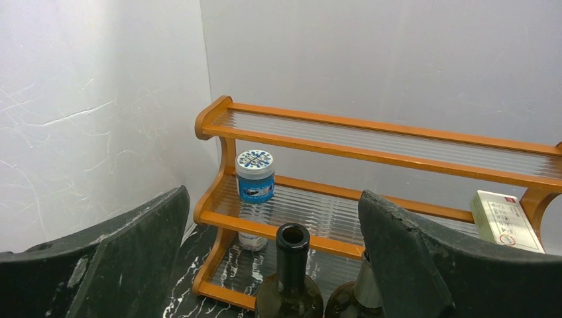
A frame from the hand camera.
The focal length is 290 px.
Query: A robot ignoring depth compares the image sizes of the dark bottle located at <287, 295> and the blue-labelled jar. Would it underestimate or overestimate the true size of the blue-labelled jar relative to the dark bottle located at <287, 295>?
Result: underestimate
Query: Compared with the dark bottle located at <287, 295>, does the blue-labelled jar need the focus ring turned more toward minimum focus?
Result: no
